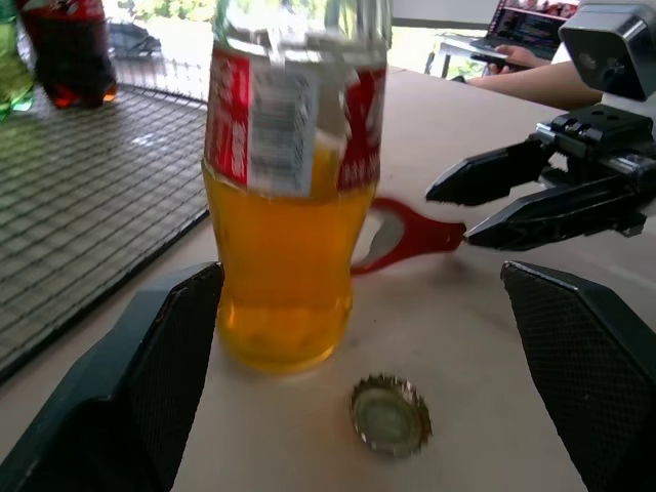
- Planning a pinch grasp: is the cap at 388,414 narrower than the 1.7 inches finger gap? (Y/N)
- Y
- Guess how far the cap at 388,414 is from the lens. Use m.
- 0.144 metres
